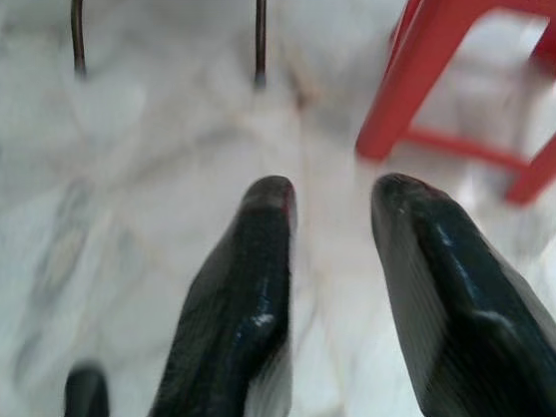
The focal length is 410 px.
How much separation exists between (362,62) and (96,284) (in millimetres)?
730

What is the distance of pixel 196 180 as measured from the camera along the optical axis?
2.756 ft

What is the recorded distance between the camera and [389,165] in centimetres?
83.9

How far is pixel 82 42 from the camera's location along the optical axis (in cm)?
88.3

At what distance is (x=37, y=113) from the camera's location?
0.913 m

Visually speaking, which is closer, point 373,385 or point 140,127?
point 373,385

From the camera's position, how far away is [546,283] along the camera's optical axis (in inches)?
29.78

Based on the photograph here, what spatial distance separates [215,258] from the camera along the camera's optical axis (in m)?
0.070

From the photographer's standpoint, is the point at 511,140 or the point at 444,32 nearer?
the point at 444,32

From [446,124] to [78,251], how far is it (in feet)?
2.629

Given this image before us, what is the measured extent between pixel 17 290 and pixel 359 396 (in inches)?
26.09

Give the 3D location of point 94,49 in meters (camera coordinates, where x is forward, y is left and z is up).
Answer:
(0.957, 0.441, 0.382)

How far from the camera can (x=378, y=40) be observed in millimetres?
923

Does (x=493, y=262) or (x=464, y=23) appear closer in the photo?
(x=493, y=262)

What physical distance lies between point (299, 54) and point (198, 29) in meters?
0.255

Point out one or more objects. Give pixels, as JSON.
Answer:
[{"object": "red stool", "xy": [501, 31]}]

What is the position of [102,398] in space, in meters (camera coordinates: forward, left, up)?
(0.703, 0.301, -0.325)

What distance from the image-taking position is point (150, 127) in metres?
0.883
